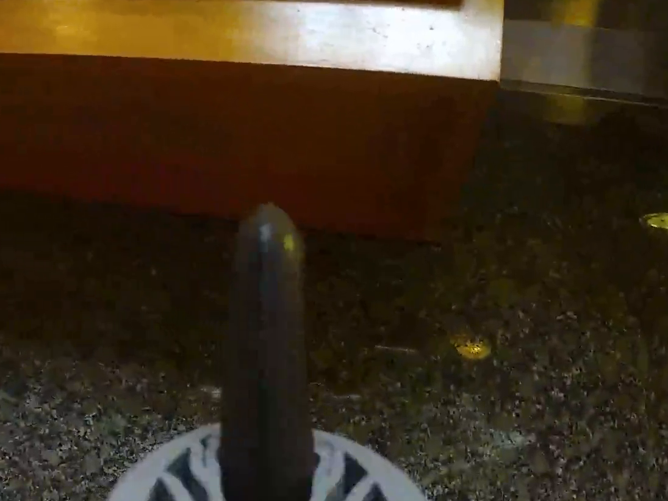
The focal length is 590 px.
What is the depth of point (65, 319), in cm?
61.9
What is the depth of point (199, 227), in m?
0.62
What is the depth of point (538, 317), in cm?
54.3
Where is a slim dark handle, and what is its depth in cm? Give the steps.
Pixel: (263, 450)
Edges: (220, 443), (311, 438)
Size in pixels = sqrt((311 - 220)^2 + (443 - 438)^2) = 91 px
True size: about 1.6 cm
Distance from the camera = focal length * true size / size in pixels = 590 * 1.6 / 91 = 10.4 cm
